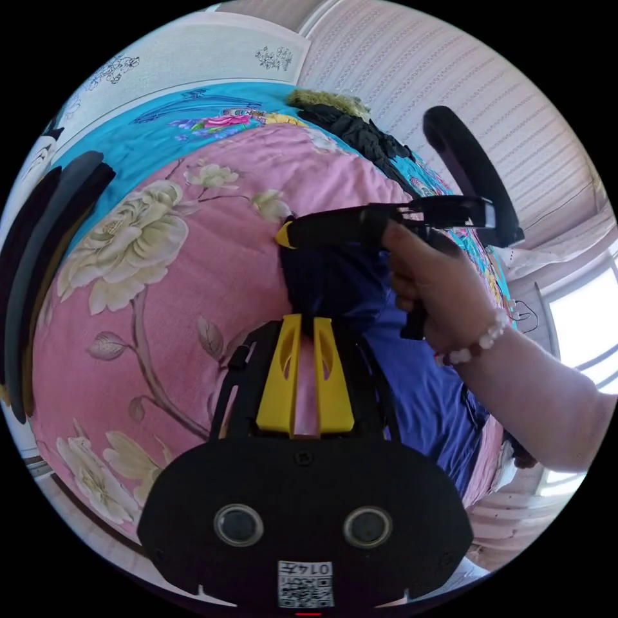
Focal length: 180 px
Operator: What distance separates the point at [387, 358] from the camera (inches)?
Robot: 8.3 inches.
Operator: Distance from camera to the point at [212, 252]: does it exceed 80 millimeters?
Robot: Yes.
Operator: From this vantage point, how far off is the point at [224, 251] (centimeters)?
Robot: 17.1 centimeters.
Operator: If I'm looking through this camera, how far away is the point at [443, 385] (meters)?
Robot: 0.248 meters.
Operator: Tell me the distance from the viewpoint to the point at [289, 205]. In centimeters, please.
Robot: 22.0 centimeters.
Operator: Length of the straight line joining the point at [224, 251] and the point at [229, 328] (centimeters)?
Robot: 8.4 centimeters.
